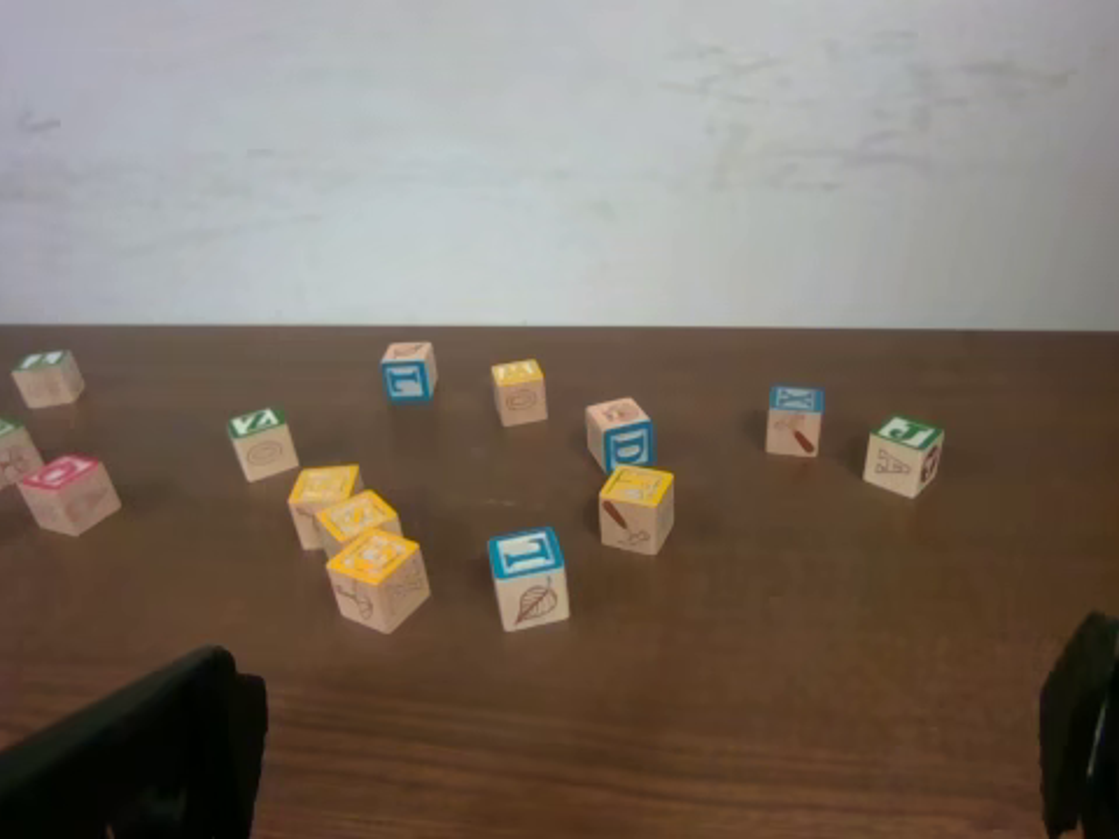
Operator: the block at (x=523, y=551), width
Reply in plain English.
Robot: The block at (x=523, y=551) is approximately 0.031m in width.
